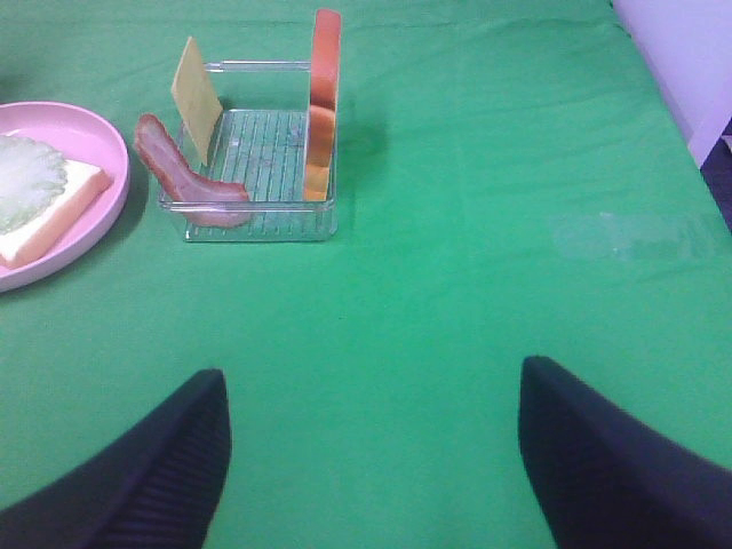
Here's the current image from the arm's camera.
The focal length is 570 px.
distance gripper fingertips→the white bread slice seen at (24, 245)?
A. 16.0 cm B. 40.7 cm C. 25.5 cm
B

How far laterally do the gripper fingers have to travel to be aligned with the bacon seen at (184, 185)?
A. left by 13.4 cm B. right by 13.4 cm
A

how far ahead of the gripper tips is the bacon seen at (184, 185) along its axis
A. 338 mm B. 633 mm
A

